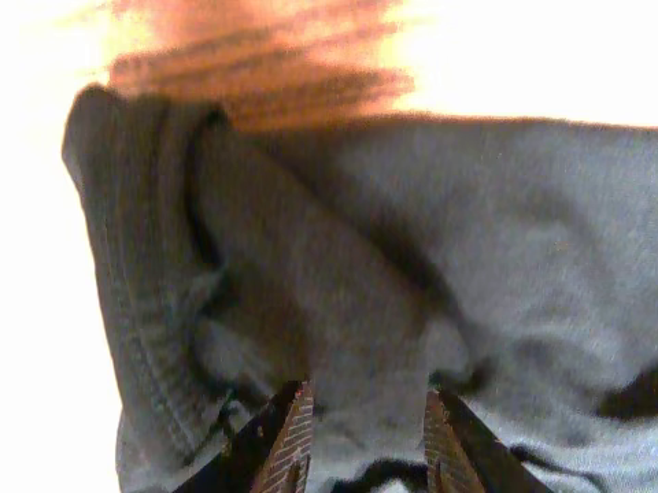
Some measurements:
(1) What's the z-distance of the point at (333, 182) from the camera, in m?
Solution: 0.118 m
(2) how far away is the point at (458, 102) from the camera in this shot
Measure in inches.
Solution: 4.1 in
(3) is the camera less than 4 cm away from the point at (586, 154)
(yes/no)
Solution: No
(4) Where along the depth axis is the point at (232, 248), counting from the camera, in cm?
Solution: 12.4 cm
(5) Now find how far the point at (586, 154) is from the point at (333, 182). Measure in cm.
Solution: 6.4 cm
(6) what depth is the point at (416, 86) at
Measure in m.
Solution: 0.104 m
